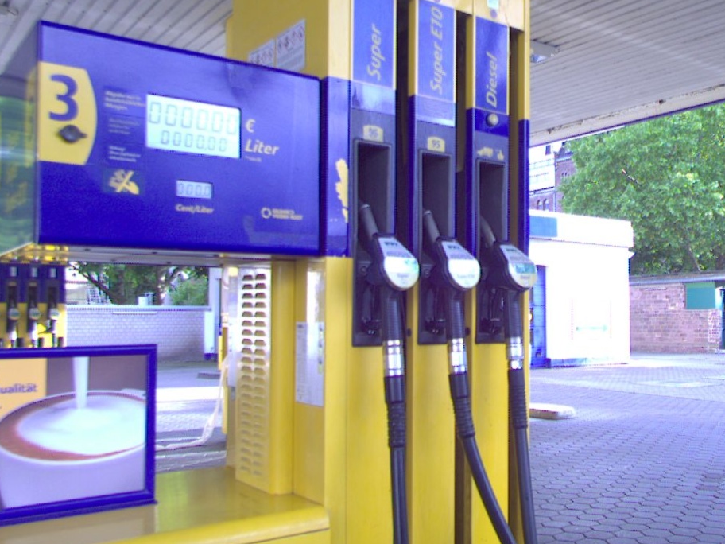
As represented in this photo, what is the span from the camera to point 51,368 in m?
8.34

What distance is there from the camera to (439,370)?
1044cm

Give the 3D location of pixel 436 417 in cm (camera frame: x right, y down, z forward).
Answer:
(96, 179, 1004)

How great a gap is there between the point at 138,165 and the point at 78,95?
260 millimetres

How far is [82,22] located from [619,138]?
37.9 m

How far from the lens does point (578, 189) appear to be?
40.3 m

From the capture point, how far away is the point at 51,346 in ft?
27.5

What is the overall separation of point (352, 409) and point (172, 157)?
441 inches

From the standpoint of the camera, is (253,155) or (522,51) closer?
(253,155)

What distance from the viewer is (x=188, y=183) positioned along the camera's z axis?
1.32m

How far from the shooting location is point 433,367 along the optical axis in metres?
10.5

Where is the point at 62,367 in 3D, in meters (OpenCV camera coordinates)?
(-2.80, 0.87, 7.98)

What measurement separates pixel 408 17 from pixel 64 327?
6.93 metres

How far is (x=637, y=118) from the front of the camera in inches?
493

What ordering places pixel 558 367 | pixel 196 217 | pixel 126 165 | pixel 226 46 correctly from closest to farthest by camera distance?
1. pixel 126 165
2. pixel 226 46
3. pixel 196 217
4. pixel 558 367

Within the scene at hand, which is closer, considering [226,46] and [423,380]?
[226,46]

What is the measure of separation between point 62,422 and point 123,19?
23.9 feet

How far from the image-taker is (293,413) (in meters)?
8.99

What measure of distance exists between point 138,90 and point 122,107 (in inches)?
1.4

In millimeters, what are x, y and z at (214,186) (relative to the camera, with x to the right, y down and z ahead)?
(-235, -133, 1331)

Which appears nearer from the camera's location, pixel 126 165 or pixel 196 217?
pixel 126 165

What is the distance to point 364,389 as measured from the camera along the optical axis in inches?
641

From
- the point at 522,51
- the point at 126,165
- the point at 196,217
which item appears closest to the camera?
the point at 126,165
